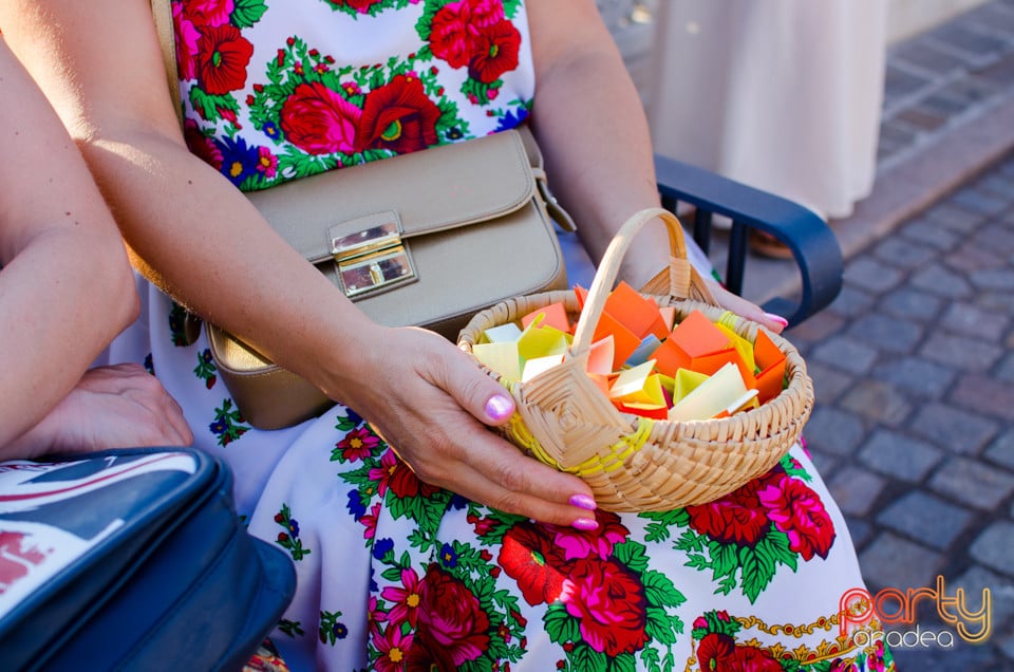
To fit around the wicker basket located at (639, 440), the fingers should spread 223 millimetres.
The physical length of the woven basket rim located at (690, 305) comes to roughly 245 millimetres.
A string stretched from the yellow paper slip located at (711, 395) to the woven basket rim located at (690, 305) would measure 130 millimetres.
The longest side of the yellow paper slip located at (711, 395) is approximately 57 millimetres.
